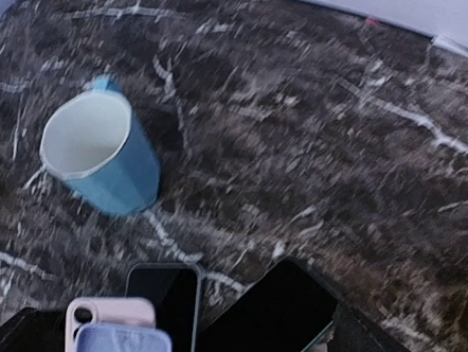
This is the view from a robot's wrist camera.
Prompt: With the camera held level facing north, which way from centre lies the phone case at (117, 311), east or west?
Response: West.

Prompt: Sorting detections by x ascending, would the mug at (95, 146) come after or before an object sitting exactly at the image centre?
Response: Before.

